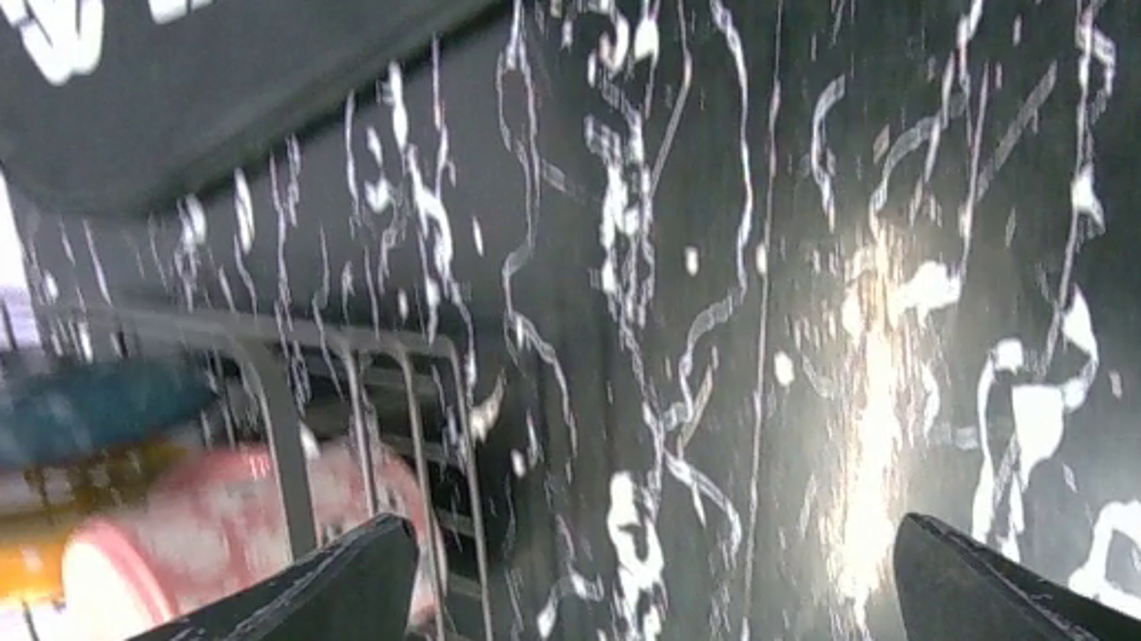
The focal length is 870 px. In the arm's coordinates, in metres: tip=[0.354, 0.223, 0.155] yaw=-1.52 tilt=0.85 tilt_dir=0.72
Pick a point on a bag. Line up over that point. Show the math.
Bag: at (151, 34)
Going straight down, the gripper lands at: (932, 400)
Error right in the image: about -0.400 m
Error up in the image: about 0.149 m
Image right, in the arm's axes = (cos(yaw), sin(yaw)) = (cos(-1.52), sin(-1.52)) = (0.051, -0.999)
Image up, in the arm's axes = (-sin(yaw), cos(yaw)) = (0.999, 0.051)
Move = error right * image right + error up * image up = -0.400 * (0.051, -0.999) + 0.149 * (0.999, 0.051) = (0.128, 0.407) m
Target = tip + move = (0.354, 0.223) + (0.128, 0.407) = (0.482, 0.630) m
Distance to move = sqrt(0.128^2 + 0.407^2) = 0.427 m
Lined up to begin with (within 0.02 m)? 0.427 >= 0.02, so no
